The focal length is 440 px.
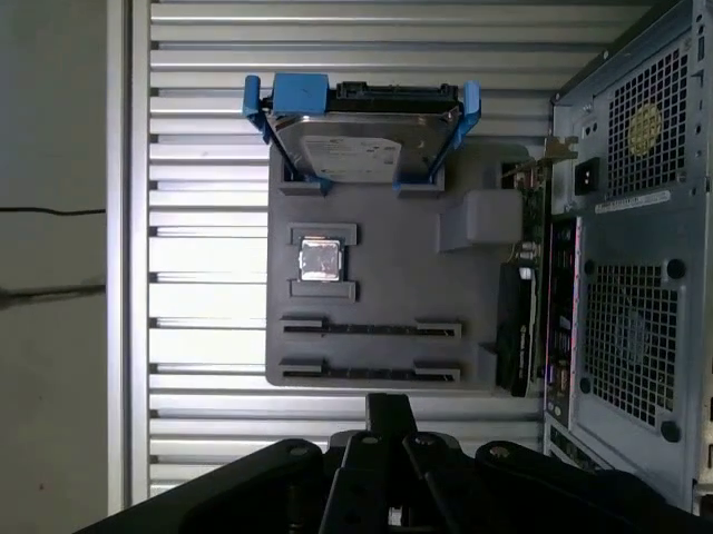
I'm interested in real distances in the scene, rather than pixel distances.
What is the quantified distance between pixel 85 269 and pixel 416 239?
1.096 metres

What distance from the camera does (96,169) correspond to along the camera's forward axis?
1.147m

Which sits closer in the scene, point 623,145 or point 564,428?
point 623,145

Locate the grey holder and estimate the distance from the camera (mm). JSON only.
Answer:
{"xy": [390, 234], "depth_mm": 364}

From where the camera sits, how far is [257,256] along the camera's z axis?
373 mm

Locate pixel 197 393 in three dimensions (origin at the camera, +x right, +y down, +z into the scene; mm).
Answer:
(-137, 104, 375)

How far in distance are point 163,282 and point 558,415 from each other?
0.340 meters

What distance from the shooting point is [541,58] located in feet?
1.211

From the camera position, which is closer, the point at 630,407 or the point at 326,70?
the point at 630,407

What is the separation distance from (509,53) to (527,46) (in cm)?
1.7

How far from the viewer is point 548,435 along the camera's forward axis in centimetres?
35.6

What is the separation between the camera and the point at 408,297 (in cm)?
36.5

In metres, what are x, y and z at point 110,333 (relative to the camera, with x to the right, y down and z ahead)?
(-0.209, 0.052, 0.371)

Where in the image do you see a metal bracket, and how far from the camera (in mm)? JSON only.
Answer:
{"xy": [533, 325], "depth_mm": 294}

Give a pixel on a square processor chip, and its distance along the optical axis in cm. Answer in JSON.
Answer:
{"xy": [321, 261], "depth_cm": 35.3}

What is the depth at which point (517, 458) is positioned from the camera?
0.344 feet

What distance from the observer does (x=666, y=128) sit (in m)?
0.252

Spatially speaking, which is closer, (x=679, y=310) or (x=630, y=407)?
(x=679, y=310)

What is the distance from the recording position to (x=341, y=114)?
0.717 feet

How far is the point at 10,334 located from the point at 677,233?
144.4 cm
